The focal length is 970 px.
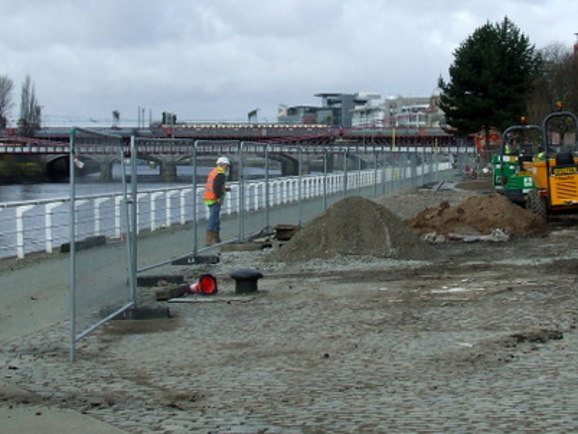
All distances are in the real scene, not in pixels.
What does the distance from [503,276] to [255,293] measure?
388 cm

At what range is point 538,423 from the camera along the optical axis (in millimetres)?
6272

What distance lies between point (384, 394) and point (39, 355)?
3.51 meters

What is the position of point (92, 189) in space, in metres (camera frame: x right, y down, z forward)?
(-1.91, -0.27, 9.64)

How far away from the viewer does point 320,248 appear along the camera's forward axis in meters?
16.7

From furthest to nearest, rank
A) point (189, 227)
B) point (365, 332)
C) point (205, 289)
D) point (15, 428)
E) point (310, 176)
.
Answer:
point (310, 176)
point (189, 227)
point (205, 289)
point (365, 332)
point (15, 428)

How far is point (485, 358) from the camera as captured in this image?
8.43m

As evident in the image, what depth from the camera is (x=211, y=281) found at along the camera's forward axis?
12.6 meters

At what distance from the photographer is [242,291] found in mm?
12848

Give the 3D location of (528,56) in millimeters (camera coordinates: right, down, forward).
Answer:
(17209, -11502, 68539)

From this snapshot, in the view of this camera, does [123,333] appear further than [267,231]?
No

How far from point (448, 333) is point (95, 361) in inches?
134

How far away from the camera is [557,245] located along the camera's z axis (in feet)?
63.2

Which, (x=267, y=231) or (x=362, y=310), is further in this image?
(x=267, y=231)

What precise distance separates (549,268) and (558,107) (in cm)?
895

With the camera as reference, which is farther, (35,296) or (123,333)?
(35,296)

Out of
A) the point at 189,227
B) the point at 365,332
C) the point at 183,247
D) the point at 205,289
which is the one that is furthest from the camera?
the point at 189,227

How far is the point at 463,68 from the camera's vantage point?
223 ft

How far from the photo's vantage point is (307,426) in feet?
21.1

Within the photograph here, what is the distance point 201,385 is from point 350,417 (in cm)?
160

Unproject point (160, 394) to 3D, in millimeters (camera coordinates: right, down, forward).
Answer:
(-969, 1343, 7529)

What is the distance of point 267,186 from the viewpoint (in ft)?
70.1

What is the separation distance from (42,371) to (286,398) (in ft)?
7.82
